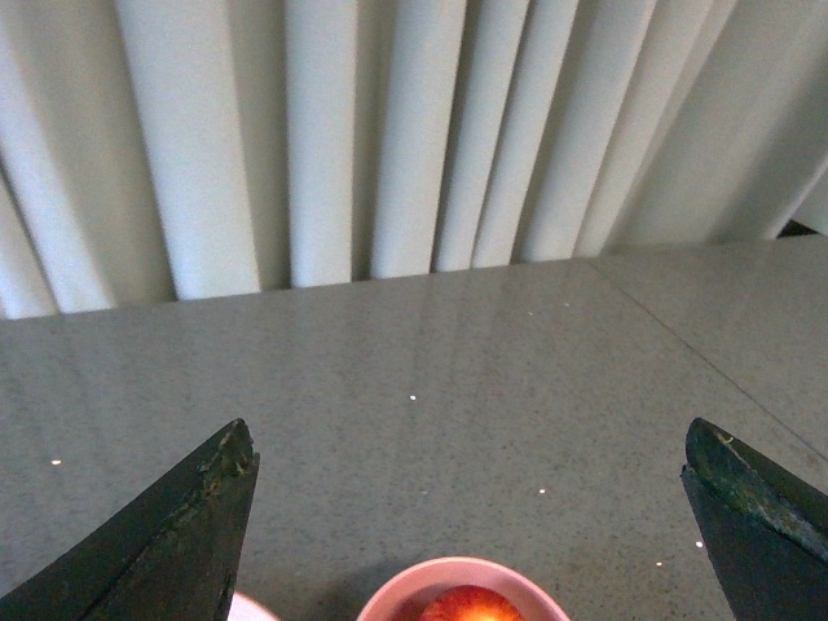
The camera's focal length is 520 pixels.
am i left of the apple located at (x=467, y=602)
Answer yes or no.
yes
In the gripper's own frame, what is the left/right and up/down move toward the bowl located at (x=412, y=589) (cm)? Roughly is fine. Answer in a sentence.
Aligning the claw with the bowl located at (x=412, y=589) in gripper coordinates takes 1 cm to the left and 21 cm down.
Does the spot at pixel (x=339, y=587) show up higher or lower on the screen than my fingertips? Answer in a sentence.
In the photo, the spot at pixel (x=339, y=587) appears lower than the fingertips.
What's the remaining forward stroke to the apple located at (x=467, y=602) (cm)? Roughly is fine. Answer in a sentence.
The fingertips would draw even with the apple located at (x=467, y=602) after a forward move of 9 cm.
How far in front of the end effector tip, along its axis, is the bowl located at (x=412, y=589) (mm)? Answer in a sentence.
Ignoring sideways offset, the bowl located at (x=412, y=589) is ahead of the fingertips along the approach axis by 101 mm.
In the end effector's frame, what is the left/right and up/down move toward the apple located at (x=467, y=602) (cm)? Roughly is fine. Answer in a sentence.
Aligning the claw with the apple located at (x=467, y=602) in the end effector's frame takes 2 cm to the right and 20 cm down.
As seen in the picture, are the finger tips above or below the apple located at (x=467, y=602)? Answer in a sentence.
The finger tips appear above the apple located at (x=467, y=602) in the picture.
